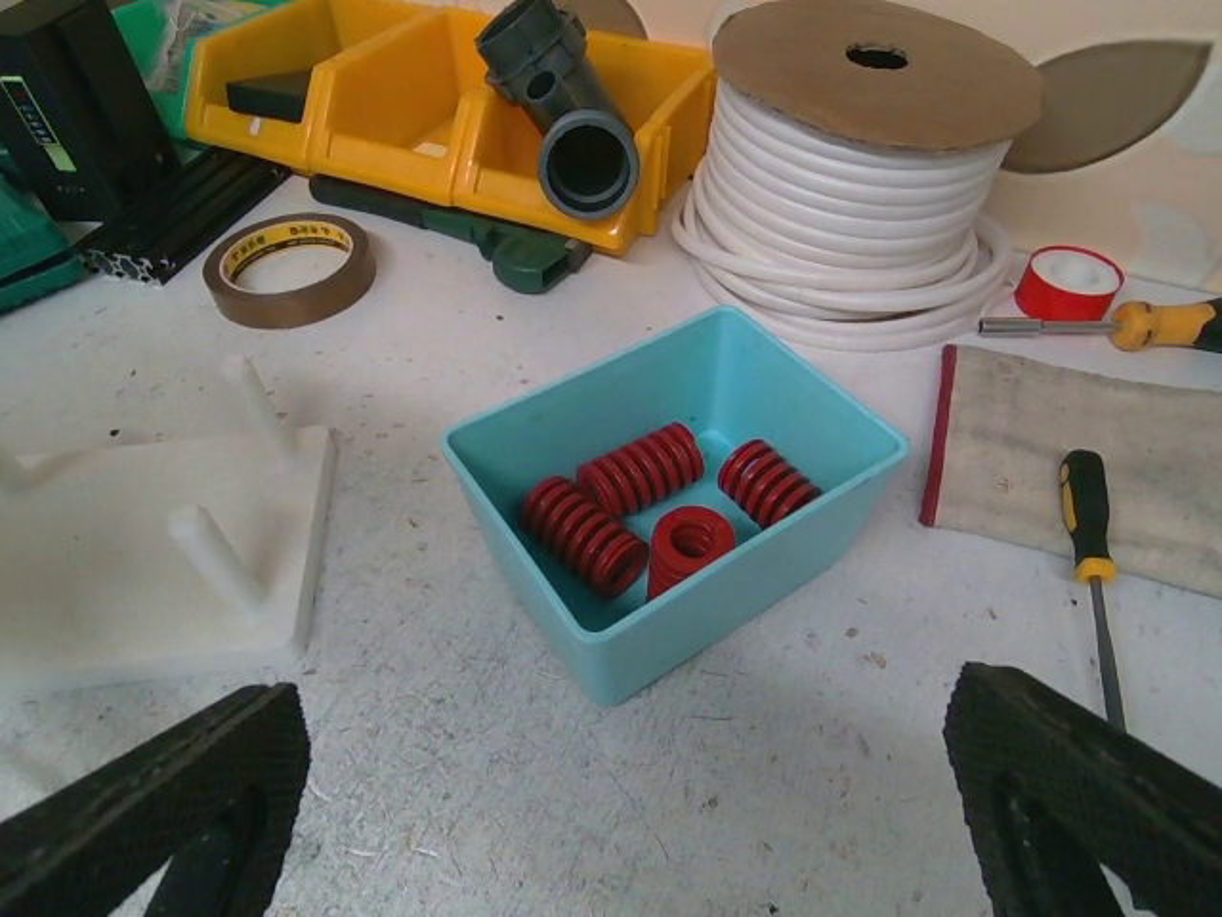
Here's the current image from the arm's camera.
Q: I'm about to grab the large spring at (592, 543). How wide is it? Tell me briefly.
A: That'd be about 0.025 metres.
Q: What is the length of the large spring at (592, 543) at its widest or tallest, whichever is longer? Tell me briefly.
A: around 0.055 metres
Q: Now find how far the large spring at (592, 543) is from the screwdriver at (1138, 325). Tell me briefly.
A: roughly 0.329 metres
